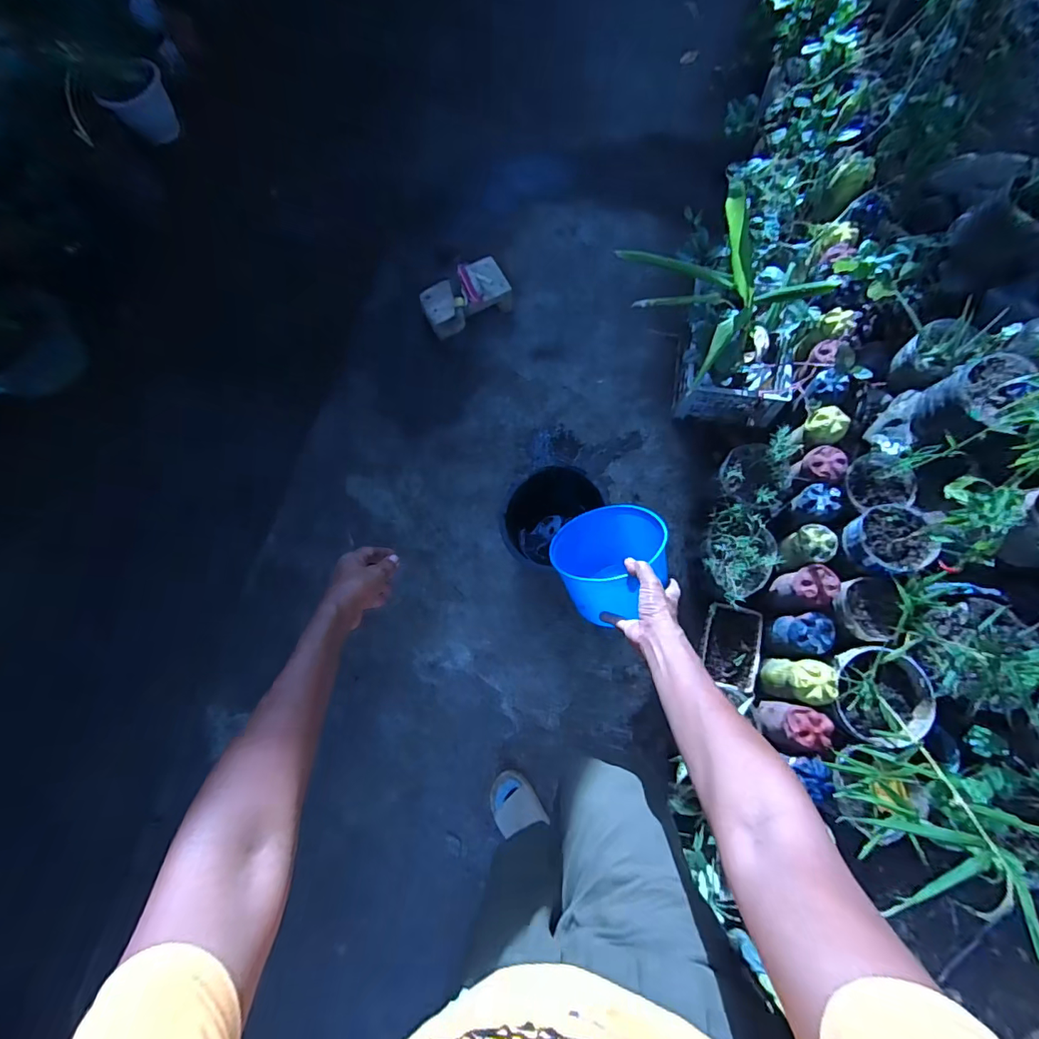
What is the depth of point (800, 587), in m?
1.109
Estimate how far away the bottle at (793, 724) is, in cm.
107.5
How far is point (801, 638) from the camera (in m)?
1.084
